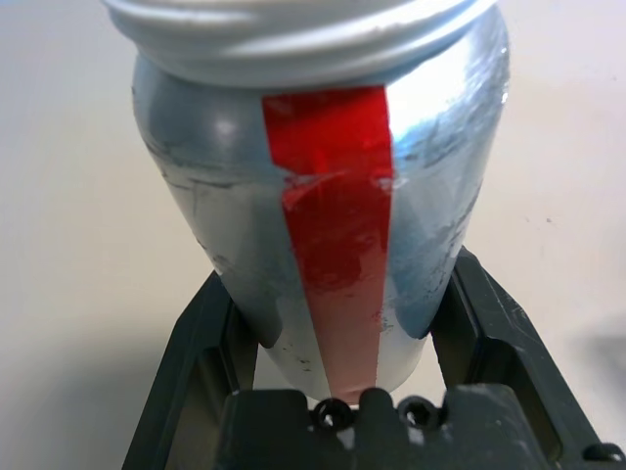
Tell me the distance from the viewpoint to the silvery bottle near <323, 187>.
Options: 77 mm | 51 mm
51 mm
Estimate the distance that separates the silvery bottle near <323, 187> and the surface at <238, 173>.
11 mm
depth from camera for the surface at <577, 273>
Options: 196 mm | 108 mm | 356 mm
196 mm
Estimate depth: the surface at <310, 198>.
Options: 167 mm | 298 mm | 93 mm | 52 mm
52 mm
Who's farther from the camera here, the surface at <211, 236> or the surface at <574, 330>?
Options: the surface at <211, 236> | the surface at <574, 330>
the surface at <574, 330>
